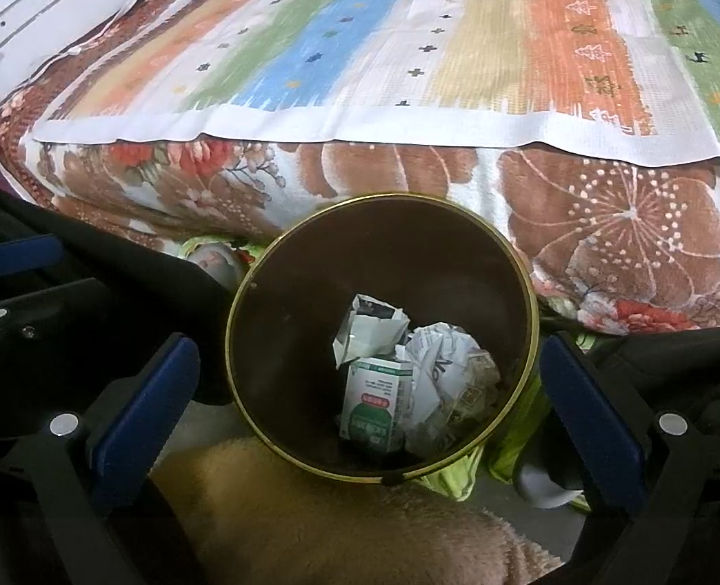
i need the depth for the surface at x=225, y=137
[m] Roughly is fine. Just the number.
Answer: 0.41
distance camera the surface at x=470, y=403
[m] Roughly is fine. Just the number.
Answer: 0.38
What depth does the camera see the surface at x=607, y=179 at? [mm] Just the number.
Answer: 290
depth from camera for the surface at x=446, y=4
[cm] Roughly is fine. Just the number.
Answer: 48
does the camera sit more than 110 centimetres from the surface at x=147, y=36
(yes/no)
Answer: No
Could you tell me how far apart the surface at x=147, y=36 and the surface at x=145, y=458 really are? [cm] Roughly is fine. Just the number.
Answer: 95
